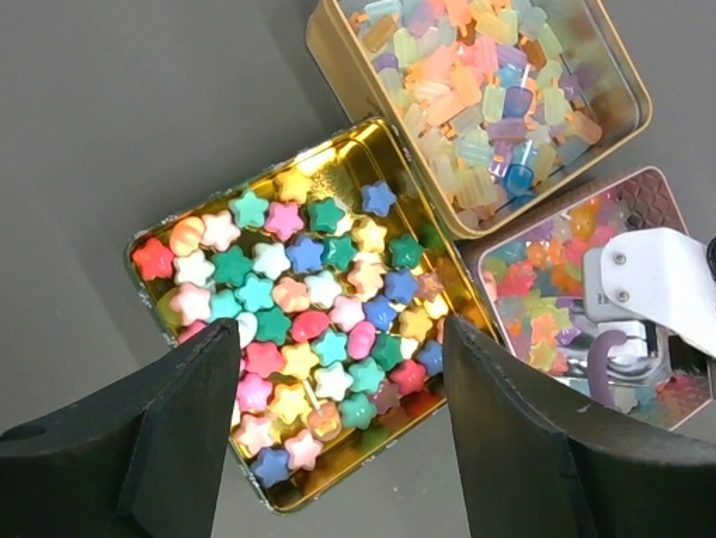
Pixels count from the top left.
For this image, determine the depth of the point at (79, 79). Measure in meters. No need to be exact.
0.32 m

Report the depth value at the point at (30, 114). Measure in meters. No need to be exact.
0.31 m

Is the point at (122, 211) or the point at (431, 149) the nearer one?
The point at (122, 211)

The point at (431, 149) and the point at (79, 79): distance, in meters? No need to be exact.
0.23 m

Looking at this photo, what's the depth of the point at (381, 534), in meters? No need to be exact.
0.36 m

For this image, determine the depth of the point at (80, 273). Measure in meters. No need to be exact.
0.31 m

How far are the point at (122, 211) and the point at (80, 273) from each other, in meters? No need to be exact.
0.04 m

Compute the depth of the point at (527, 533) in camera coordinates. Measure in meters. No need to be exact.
0.08 m

